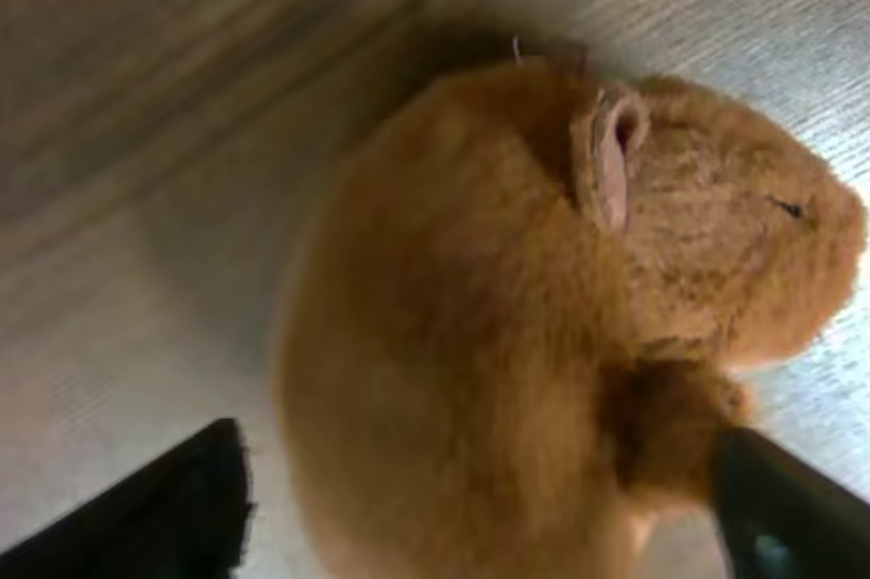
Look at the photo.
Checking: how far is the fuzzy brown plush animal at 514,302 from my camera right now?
100 mm
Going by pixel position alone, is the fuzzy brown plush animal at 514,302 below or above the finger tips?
above
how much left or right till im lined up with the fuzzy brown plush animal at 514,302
right 4 mm
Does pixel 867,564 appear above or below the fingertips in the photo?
below
